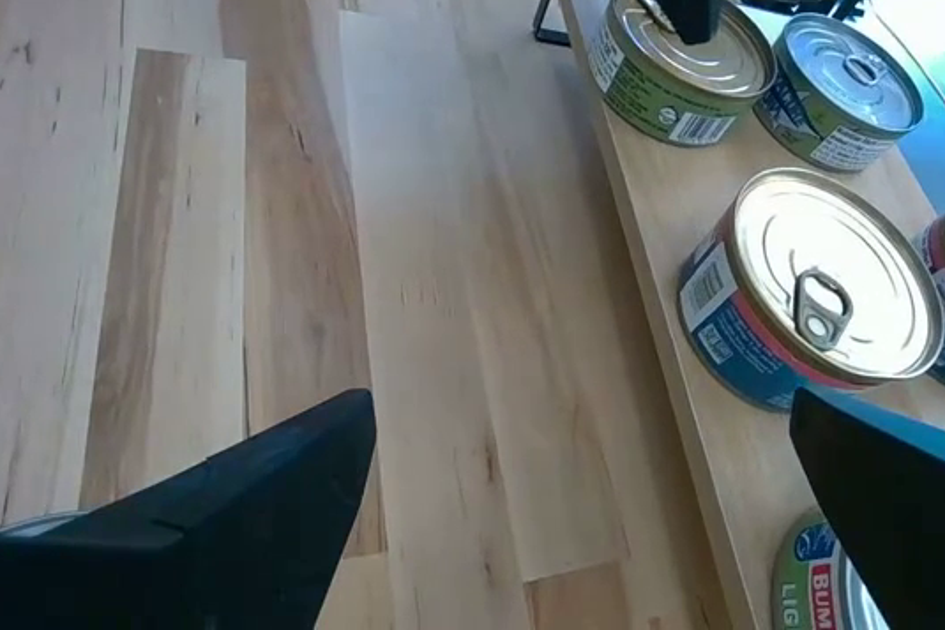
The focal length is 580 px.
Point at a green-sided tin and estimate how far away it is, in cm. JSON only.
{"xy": [677, 89], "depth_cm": 24.7}
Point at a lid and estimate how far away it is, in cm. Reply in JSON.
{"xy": [834, 270], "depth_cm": 20.1}
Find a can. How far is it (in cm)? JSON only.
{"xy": [838, 108], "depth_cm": 27.2}
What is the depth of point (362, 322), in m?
0.227
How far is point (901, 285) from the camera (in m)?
0.207
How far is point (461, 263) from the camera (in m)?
0.255
